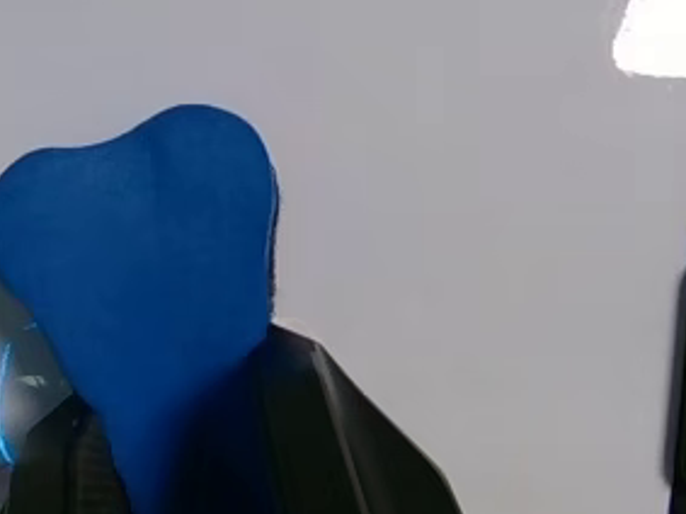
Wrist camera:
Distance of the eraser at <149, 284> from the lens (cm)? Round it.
~13cm

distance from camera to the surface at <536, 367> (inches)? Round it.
~7in

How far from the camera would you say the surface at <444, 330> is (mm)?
~181mm

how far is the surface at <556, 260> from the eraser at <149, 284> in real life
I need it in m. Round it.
~0.09m

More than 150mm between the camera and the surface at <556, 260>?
Yes

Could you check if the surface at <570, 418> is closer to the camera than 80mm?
No

